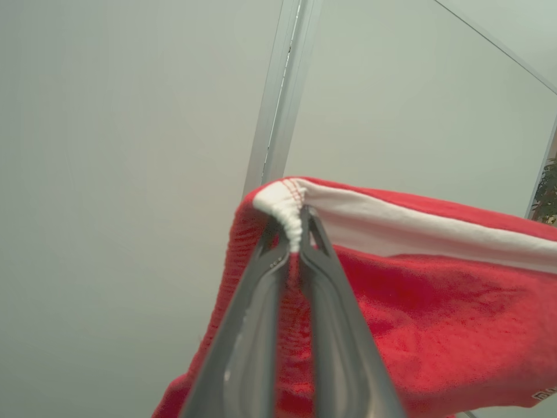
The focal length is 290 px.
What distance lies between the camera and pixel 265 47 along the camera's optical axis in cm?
43.1

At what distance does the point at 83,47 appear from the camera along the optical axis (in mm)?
336

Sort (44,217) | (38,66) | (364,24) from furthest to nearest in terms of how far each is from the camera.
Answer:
(364,24)
(44,217)
(38,66)

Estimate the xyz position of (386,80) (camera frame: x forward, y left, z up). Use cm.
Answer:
(55.7, -21.9, 26.1)

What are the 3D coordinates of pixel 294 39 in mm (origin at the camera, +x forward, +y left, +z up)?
(448, -26, 275)

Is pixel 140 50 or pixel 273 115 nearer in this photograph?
pixel 140 50

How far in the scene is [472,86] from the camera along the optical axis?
25.99 inches

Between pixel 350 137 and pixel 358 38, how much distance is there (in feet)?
0.591

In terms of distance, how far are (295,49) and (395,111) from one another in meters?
0.264

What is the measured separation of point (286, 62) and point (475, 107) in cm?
53.5

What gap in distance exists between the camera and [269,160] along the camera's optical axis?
19.80 inches

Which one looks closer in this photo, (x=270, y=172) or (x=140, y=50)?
(x=140, y=50)

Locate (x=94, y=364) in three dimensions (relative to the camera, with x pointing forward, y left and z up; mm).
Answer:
(468, 305, -258)

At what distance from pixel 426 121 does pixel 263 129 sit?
15.72 inches

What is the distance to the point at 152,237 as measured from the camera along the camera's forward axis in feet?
1.492

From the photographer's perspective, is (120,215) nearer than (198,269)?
Yes

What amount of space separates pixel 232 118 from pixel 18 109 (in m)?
0.269

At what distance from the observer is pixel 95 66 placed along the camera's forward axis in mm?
346

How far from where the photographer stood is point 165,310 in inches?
19.64

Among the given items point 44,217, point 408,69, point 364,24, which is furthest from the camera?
point 408,69

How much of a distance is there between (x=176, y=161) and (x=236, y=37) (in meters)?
0.204

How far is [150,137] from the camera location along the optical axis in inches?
15.89

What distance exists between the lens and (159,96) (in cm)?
38.8
